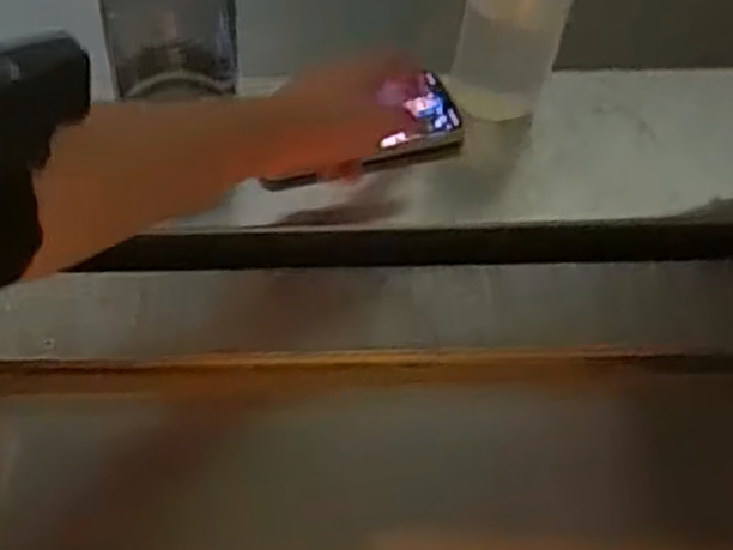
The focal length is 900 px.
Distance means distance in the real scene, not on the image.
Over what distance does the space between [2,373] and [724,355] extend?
0.497 metres

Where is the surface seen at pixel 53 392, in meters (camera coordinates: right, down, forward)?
(-0.220, 0.082, 0.604)

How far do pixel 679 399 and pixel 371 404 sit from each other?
25.3cm

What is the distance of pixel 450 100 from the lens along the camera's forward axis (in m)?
0.717

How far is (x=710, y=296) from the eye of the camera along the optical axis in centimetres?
67.3

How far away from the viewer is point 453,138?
698mm

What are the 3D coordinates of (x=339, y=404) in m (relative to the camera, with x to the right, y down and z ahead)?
(-0.027, 0.119, 0.815)

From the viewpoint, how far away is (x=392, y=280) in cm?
64.7

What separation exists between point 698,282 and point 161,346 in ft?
1.274

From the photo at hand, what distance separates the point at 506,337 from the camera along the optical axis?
0.634 meters

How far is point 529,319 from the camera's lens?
650 mm

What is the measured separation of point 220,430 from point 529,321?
31.5 cm

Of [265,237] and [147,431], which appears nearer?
[265,237]

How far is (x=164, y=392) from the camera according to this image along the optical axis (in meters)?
0.620

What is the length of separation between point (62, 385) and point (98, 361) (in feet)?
0.112

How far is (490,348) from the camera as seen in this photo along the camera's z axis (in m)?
0.625

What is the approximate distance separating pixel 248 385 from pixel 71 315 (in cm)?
13.2

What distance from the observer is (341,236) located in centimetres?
64.8

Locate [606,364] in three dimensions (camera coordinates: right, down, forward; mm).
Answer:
(165, 64, 649)
